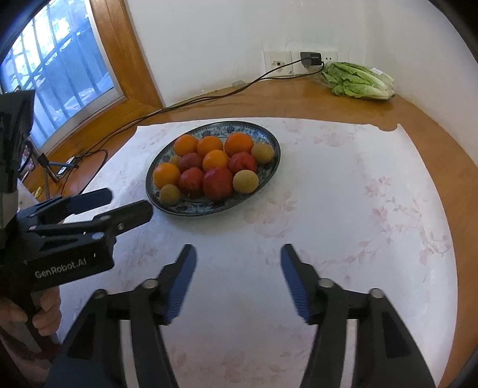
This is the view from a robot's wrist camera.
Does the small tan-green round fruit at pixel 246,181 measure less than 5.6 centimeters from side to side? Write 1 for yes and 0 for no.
1
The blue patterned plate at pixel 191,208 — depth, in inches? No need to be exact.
7 inches.
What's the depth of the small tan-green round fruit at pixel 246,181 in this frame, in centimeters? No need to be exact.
I'd say 17 centimeters.
